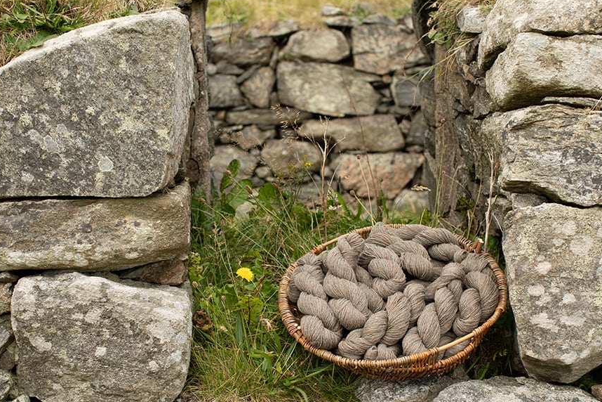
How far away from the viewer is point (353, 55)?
640cm

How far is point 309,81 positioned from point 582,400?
4305mm

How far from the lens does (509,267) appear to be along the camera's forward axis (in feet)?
8.34

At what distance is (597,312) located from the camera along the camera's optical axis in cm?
246

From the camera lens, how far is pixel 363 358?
104 inches

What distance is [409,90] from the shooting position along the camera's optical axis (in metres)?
6.39

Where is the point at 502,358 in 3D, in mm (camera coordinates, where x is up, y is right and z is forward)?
(-664, 850, 2895)

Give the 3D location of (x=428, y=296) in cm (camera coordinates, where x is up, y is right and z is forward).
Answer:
(-39, 52, 279)

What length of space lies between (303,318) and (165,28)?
125cm

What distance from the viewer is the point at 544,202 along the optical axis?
2.61 metres

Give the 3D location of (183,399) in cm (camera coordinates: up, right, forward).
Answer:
(-82, -49, 281)

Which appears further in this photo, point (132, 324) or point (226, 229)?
point (226, 229)

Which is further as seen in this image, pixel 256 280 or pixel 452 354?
pixel 256 280

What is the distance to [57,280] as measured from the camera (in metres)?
2.61

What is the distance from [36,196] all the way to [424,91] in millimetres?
2902

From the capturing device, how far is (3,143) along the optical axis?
8.25 ft

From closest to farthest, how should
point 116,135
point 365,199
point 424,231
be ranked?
point 116,135, point 424,231, point 365,199

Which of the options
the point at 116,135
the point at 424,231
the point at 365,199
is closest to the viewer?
the point at 116,135

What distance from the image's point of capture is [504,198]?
112 inches

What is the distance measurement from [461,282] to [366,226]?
0.78 m

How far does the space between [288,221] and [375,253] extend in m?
0.72

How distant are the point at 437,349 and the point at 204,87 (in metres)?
2.01

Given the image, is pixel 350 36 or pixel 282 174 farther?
pixel 350 36
